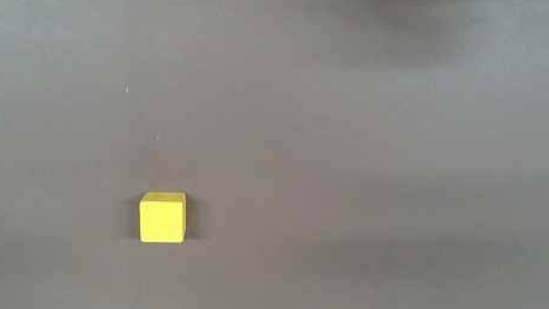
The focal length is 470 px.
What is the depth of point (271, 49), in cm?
55.1
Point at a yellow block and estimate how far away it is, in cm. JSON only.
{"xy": [162, 216], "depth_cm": 53.6}
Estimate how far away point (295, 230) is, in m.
0.595
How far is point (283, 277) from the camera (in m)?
0.608
